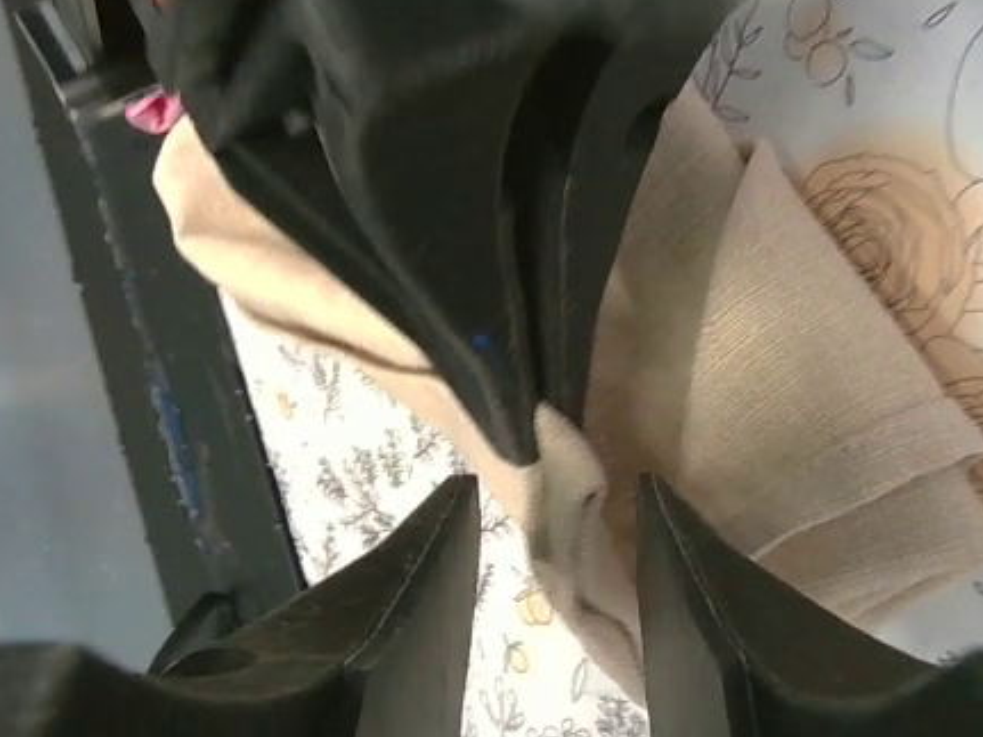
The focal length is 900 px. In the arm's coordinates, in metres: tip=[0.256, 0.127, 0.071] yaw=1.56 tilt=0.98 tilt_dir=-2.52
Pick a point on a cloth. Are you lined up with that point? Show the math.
Cloth: at (753, 377)
Going straight down, the gripper lands at: (587, 487)
Offset right in the picture ≈ 0.013 m
Offset up in the picture ≈ 0.017 m
Picture right, in the arm's axes = (cos(yaw), sin(yaw)) = (cos(1.56), sin(1.56)) = (0.011, 1.000)
Picture up, in the arm's axes = (-sin(yaw), cos(yaw)) = (-1.000, 0.011)
Move = offset right * picture right + offset up * picture up = 0.013 * (0.011, 1.000) + 0.017 * (-1.000, 0.011) = (-0.017, 0.013) m
Goal = tip + move = (0.256, 0.127) + (-0.017, 0.013) = (0.239, 0.140) m
Distance to move = sqrt((-0.017)^2 + 0.013^2) = 0.021 m
Lined up (within 0.02 m)? 0.021 >= 0.02, so no
